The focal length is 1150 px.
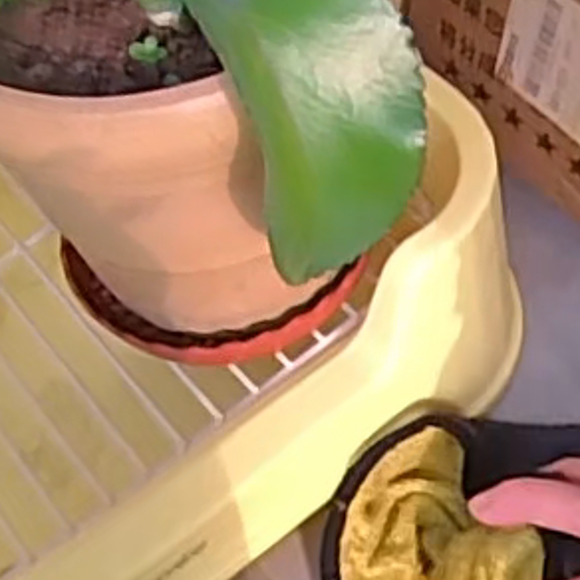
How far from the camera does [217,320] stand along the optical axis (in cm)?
46.2

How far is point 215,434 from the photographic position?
0.461 meters

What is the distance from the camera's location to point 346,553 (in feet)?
1.533

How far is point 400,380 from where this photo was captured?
1.539 feet

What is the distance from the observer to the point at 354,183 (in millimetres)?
349

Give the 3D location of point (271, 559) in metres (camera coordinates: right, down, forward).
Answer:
(-0.007, 0.109, 0.483)

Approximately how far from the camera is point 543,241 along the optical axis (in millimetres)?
560

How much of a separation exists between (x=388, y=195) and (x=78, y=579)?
18.8cm

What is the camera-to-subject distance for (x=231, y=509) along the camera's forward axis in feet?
1.455

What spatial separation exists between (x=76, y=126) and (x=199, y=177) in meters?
0.045

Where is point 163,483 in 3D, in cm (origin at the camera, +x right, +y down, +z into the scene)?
(-4.8, 7.3, 44.8)

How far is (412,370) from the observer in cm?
47.0

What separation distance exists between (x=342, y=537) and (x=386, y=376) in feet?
0.217

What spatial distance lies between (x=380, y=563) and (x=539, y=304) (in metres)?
0.156

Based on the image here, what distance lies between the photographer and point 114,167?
351 millimetres

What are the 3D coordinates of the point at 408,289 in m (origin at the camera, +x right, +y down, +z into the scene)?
(0.046, -0.001, 0.449)
